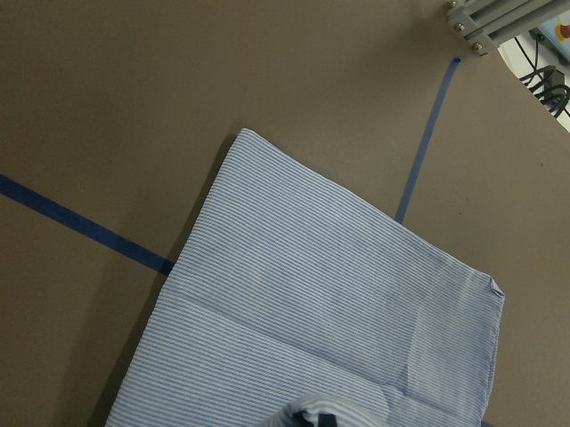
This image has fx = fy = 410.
Operator: Quick one: depth of point column 77, row 258 (cm)? Leave out the unit.
Robot: 26.1
Operator: Let me know the depth of point column 409, row 32. I need it in cm. Leave out the unit.
Robot: 43.2
Operator: Which object has the greater depth, point column 304, row 205 or point column 537, row 115?
Robot: point column 537, row 115
Operator: What is the distance between the camera and point column 138, row 303 (cm)? Leave out the unit.
Robot: 27.5
